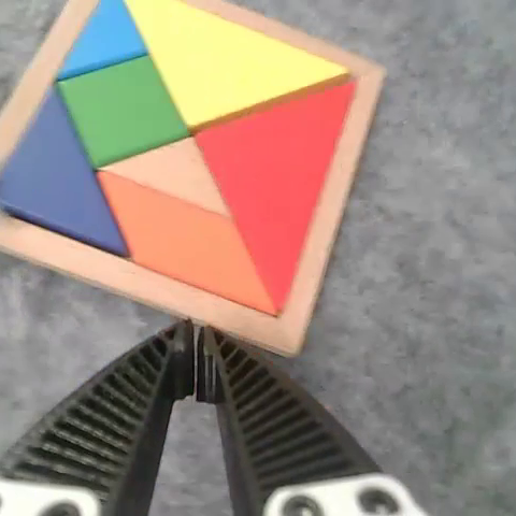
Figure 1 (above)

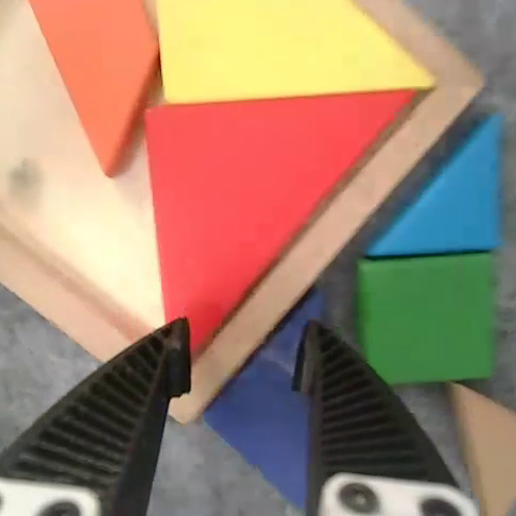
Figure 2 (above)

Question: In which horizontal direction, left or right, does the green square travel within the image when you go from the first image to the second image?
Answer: right

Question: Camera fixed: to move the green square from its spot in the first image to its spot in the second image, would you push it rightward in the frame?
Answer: yes

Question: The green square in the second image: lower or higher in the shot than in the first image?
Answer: lower

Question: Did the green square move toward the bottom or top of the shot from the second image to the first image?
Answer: top

